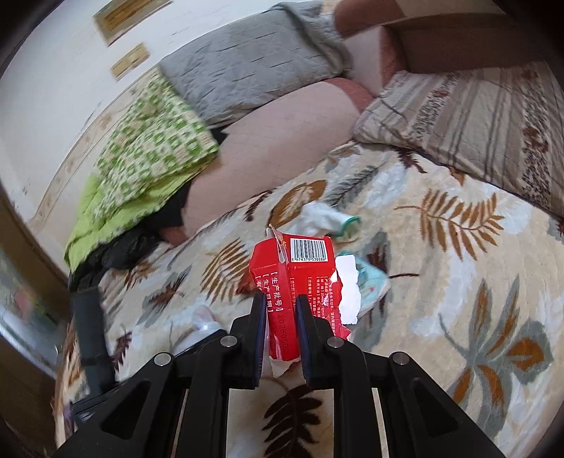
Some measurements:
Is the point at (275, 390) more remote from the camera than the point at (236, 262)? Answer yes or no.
no

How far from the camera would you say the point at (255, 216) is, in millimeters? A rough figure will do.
About 470 mm from the camera.

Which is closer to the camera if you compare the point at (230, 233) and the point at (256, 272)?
The point at (256, 272) is the nearer one.

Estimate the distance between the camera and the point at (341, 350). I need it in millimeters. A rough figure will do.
Roughly 68 mm from the viewpoint.

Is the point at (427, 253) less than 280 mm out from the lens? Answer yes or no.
yes

